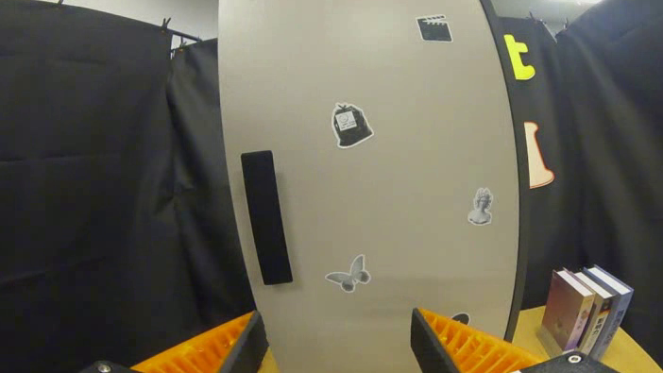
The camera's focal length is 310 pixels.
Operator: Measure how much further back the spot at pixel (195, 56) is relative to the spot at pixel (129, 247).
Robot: 28.1 centimetres
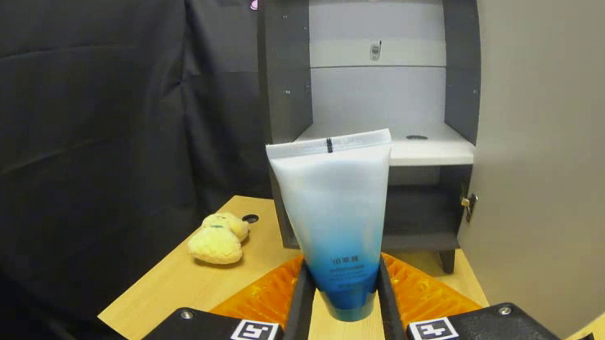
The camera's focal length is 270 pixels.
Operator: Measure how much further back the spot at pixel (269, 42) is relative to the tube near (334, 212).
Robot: 27.5 centimetres
